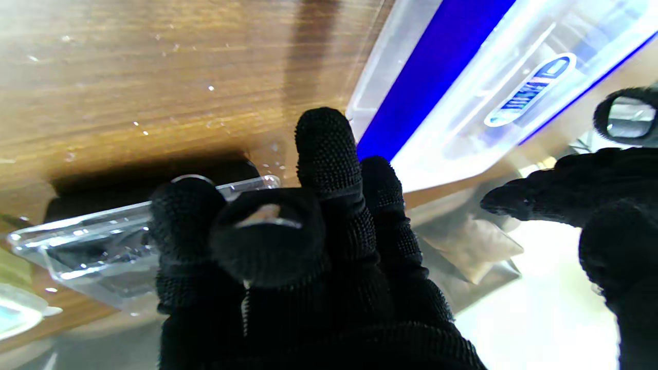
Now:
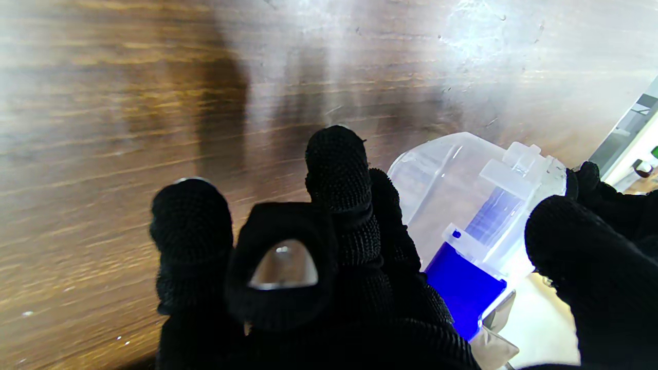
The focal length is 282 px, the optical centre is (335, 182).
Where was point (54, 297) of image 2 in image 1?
[51, 44]
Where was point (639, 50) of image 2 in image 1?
out of view
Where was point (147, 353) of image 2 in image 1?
[164, 154]
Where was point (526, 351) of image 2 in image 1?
[533, 256]
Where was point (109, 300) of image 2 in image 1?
[111, 70]
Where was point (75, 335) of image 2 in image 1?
[86, 106]
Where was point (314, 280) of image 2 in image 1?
on the gripper
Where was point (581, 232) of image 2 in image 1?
on the gripper
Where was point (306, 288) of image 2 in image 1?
on the gripper
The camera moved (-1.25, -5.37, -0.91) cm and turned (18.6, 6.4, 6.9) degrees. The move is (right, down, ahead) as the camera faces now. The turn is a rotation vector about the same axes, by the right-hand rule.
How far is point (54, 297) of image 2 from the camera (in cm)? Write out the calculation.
In image 1: (51, 44)
Lens distortion: too large to triangulate
Depth ≈ 11.7 cm
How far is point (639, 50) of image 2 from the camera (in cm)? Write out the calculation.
In image 1: out of view, so can't triangulate
Depth ≈ 35.8 cm
